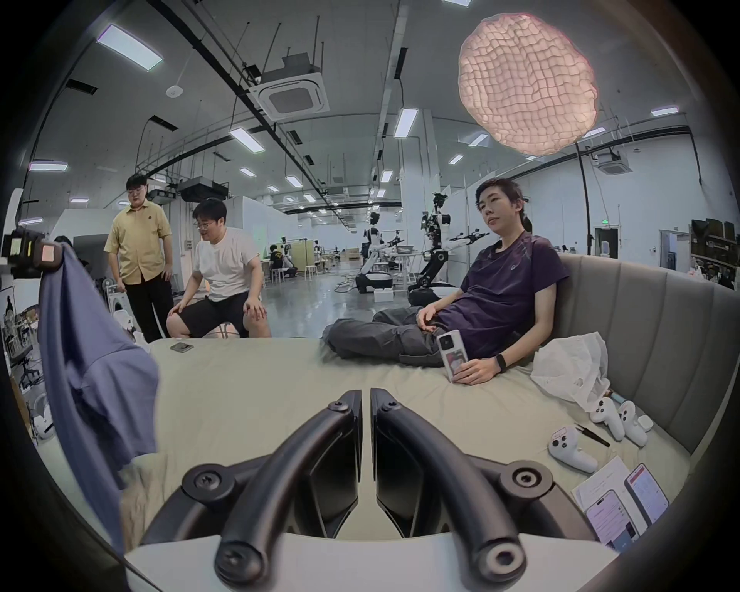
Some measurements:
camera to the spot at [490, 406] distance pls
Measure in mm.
About 442 mm
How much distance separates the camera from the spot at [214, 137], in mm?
About 3628 mm
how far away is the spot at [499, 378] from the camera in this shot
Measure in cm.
About 53.9 cm
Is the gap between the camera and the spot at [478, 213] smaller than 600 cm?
Yes
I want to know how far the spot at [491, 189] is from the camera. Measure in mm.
About 698 mm
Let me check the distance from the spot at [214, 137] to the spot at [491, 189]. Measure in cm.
About 644.5 cm
